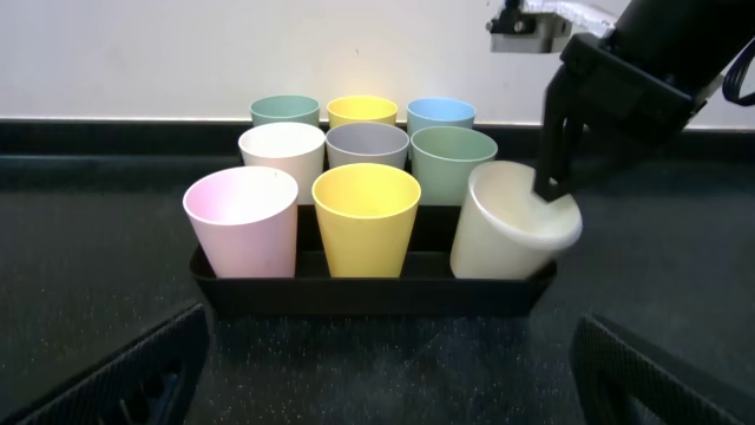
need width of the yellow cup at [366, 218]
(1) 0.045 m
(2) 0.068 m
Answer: 2
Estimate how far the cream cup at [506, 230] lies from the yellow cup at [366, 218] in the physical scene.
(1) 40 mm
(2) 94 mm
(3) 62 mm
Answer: 2
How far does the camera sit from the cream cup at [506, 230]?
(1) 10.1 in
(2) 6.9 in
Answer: 1
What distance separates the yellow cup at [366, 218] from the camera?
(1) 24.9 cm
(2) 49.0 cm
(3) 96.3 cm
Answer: 1
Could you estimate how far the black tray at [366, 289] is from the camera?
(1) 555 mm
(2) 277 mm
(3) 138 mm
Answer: 2
